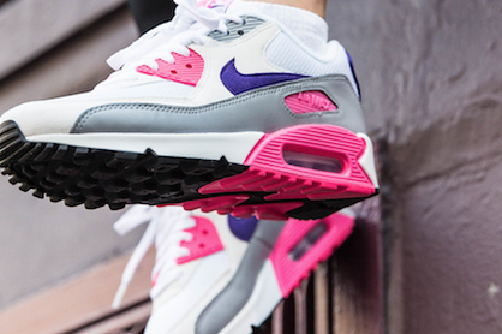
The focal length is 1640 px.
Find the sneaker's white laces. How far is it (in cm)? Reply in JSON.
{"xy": [173, 34], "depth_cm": 118.8}
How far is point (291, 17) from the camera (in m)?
1.188
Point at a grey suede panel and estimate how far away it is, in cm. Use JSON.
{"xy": [228, 113], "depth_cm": 113.1}
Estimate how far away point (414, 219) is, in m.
1.416
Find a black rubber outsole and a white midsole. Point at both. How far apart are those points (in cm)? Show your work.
Black rubber outsole: at (121, 176), depth ≈ 109.1 cm
White midsole: at (185, 145), depth ≈ 109.5 cm
Offset in the image plane ≈ 4.7 cm
Depth offset = 109.5 - 109.1 = 0.4 cm
Straight-line distance = √(offset in the image plane² + depth offset²) = √(4.7² + 0.4²) = 4.7 cm
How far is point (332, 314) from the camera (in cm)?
141.7
